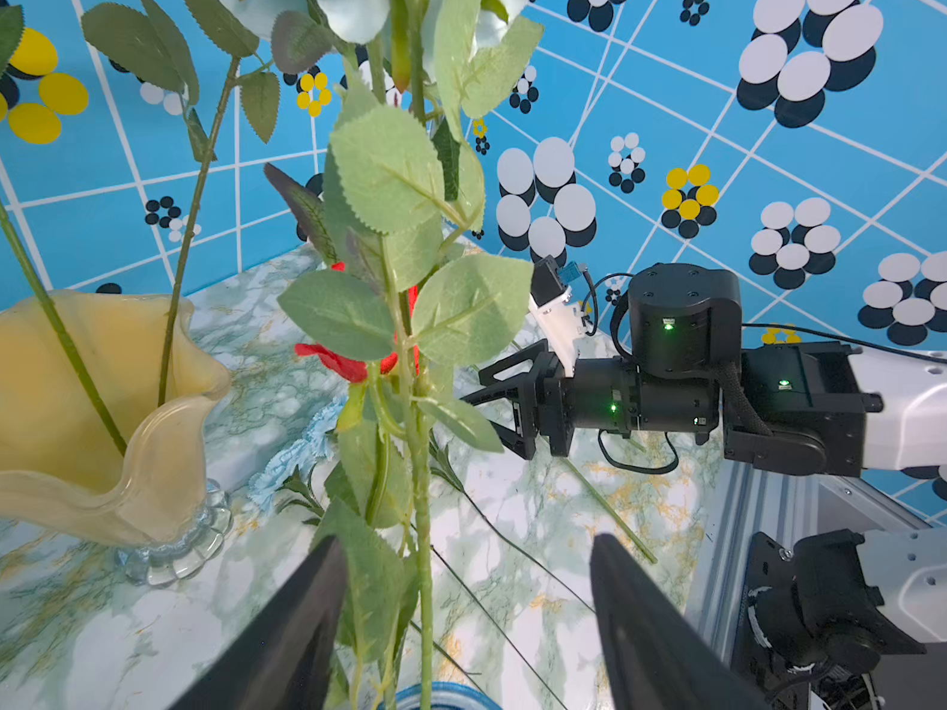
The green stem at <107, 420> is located 0.311m from the end effector's fingertips.
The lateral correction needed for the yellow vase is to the left.
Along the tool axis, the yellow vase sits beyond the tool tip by 0.113m.
